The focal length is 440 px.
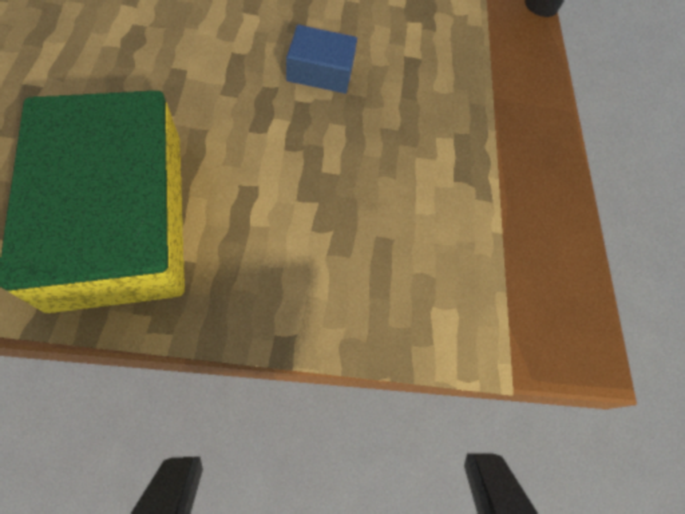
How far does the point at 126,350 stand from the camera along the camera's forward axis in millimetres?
212

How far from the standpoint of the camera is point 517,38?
33.6 cm

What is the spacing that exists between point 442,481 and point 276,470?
14.84 inches

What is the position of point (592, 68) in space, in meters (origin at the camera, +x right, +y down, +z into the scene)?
(0.925, -0.697, 1.623)

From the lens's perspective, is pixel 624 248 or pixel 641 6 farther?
pixel 641 6

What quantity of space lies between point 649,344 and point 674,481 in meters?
0.332

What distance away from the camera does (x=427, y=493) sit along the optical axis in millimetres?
985

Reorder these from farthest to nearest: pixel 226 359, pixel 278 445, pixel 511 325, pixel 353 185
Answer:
pixel 278 445
pixel 353 185
pixel 511 325
pixel 226 359

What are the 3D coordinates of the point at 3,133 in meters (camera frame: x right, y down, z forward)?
(-0.198, -0.072, 0.255)

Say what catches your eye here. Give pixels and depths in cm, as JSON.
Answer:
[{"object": "sponge", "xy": [94, 202], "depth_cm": 20.0}, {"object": "block", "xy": [320, 59], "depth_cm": 27.5}]

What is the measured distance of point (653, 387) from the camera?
1.140m

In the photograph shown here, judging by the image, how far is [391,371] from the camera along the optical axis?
0.724 ft

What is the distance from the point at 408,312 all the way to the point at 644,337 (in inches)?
49.49

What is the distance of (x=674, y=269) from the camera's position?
1.296 metres

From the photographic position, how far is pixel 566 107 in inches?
12.21

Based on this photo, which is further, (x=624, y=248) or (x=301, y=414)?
(x=624, y=248)

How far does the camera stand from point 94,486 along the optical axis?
3.044ft

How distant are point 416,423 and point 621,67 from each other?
152.9cm
